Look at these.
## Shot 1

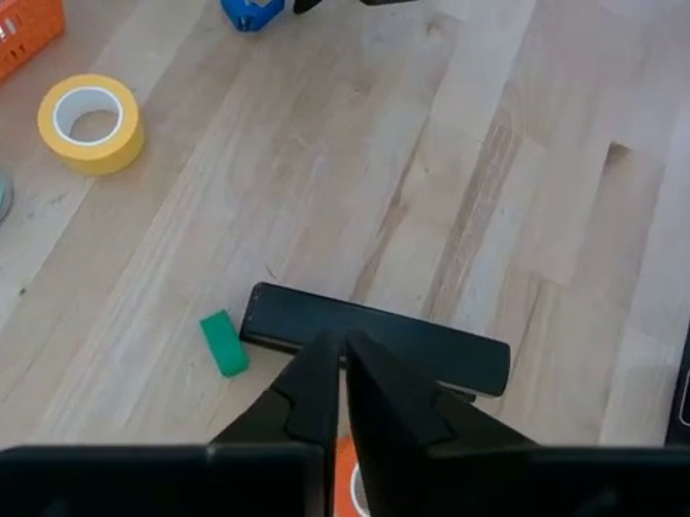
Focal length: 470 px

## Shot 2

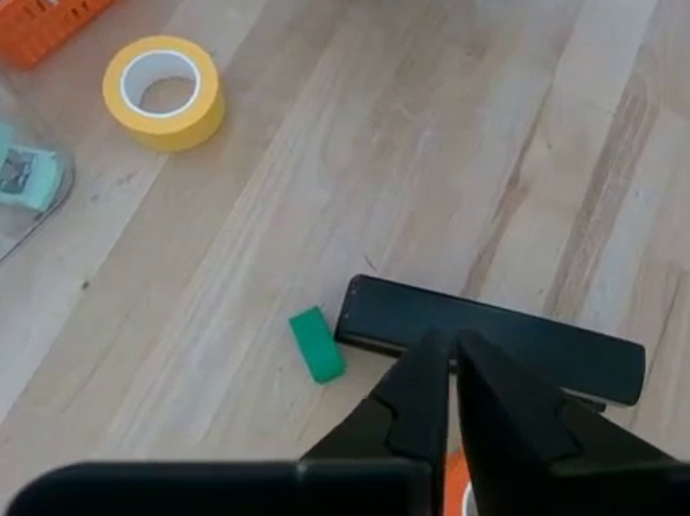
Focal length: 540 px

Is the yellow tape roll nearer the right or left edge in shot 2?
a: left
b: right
a
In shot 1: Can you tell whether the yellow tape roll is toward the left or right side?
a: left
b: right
a
